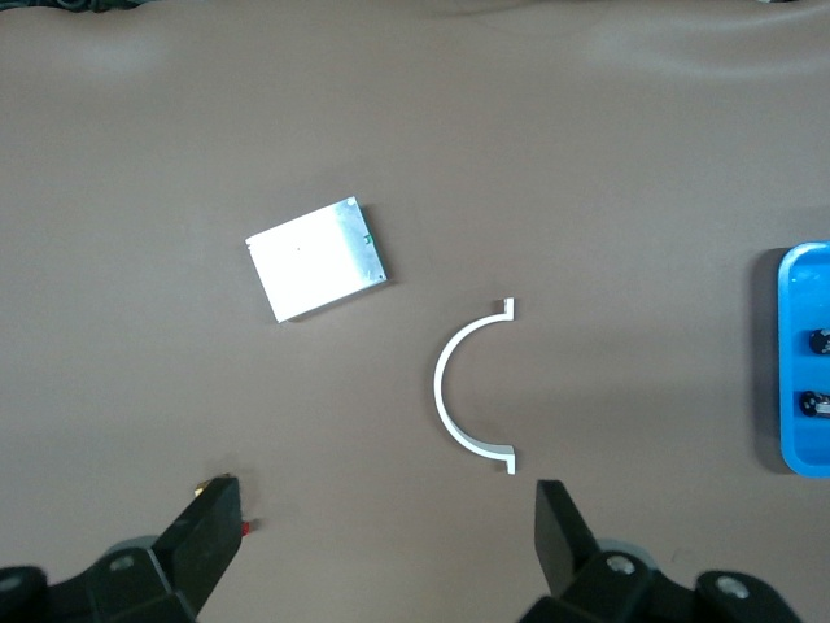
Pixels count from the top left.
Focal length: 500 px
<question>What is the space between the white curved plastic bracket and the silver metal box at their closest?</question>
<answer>10.1 cm</answer>
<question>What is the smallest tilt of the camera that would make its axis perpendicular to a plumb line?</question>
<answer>89°</answer>
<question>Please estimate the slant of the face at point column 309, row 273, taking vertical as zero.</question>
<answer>89°</answer>
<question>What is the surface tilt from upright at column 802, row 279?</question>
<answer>89°</answer>
